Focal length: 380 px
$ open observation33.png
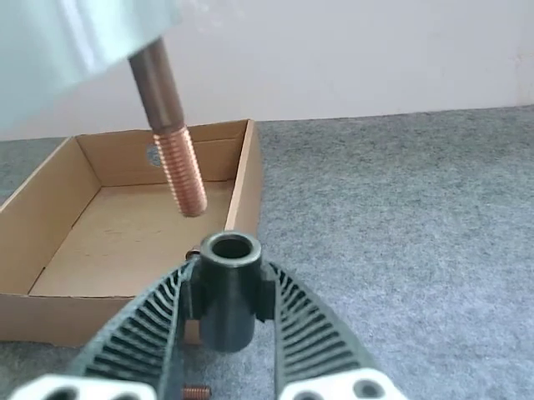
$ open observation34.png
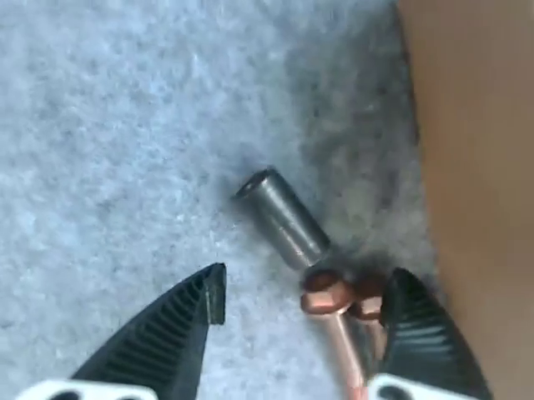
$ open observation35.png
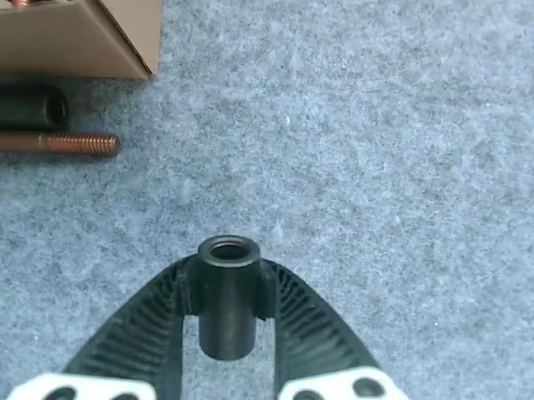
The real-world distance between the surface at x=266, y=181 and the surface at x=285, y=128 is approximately 1 inch.
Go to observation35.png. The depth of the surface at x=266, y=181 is 7 inches.
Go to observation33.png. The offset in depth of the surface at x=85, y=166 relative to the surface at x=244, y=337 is 10 inches.
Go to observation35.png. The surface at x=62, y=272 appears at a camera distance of 6 inches.
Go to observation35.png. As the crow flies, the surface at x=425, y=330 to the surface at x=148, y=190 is 5 inches.
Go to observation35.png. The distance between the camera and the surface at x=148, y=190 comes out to 7 inches.
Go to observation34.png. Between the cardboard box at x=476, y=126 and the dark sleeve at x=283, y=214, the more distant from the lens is the dark sleeve.
